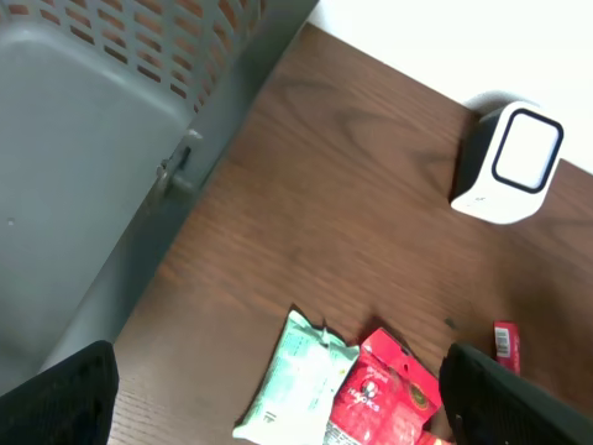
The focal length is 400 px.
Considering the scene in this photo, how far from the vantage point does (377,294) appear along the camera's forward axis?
0.460 meters

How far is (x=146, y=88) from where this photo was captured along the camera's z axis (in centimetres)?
39.7

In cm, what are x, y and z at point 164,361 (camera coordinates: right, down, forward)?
(-12.9, 13.6, 38.5)

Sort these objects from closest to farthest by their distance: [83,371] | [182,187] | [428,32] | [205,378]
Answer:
[83,371]
[182,187]
[205,378]
[428,32]

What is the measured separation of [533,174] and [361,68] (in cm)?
23.7

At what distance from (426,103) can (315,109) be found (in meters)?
0.155

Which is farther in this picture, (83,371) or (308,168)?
(308,168)

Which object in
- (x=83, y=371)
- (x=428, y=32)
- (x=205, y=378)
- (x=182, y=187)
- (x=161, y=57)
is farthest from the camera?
(x=428, y=32)

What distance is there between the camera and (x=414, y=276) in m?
0.477

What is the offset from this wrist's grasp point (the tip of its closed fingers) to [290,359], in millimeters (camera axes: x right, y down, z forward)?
(0, 102, 303)

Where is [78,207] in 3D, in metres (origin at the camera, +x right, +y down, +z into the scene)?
(-0.205, -0.015, 0.366)

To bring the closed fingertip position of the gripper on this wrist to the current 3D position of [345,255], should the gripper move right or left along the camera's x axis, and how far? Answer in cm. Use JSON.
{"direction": "right", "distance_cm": 6.0}

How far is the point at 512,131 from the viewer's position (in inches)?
17.88

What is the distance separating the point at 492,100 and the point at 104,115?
463 mm

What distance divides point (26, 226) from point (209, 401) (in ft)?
0.781

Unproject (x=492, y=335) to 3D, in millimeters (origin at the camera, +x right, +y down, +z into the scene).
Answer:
(235, 136, 493)

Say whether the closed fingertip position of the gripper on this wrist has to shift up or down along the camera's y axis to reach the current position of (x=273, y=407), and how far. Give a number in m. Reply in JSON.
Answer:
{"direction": "down", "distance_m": 0.143}

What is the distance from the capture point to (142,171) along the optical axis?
38.9 cm

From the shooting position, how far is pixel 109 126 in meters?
0.386

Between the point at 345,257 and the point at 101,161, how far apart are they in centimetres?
27.4

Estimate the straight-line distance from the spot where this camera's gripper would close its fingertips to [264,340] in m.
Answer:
0.334

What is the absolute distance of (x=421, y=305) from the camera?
47.3cm

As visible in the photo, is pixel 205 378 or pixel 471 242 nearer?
pixel 205 378

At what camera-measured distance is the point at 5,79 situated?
36.4 cm

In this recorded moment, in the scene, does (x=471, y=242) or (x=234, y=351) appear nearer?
(x=234, y=351)

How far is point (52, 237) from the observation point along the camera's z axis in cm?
35.5

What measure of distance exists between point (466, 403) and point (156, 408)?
363 millimetres
